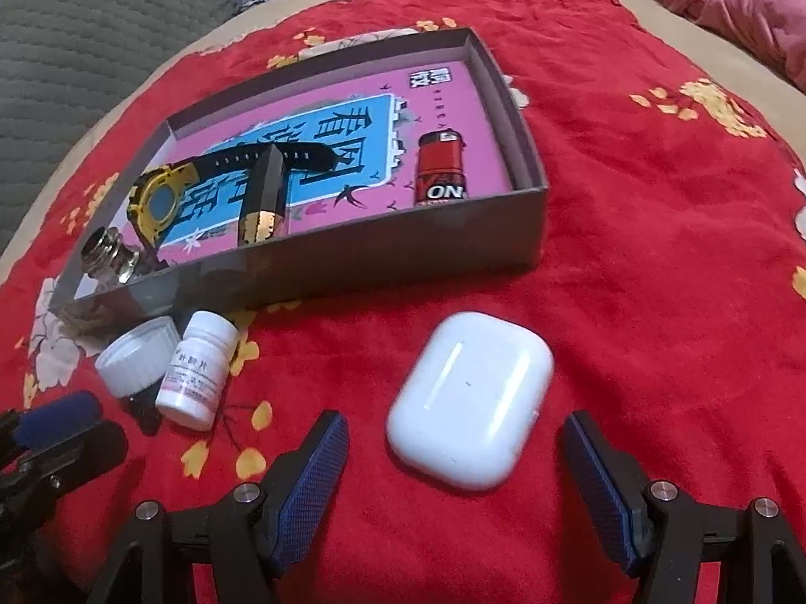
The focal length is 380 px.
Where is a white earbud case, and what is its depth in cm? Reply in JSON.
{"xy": [466, 406], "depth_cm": 11.1}
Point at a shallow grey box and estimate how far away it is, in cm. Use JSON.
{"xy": [484, 233], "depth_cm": 13.3}
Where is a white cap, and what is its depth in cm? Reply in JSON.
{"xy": [209, 326], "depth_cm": 13.3}
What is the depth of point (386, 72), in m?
0.256
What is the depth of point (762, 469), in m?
0.096
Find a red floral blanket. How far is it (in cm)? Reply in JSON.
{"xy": [707, 307], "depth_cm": 12.7}
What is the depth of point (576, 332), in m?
0.131
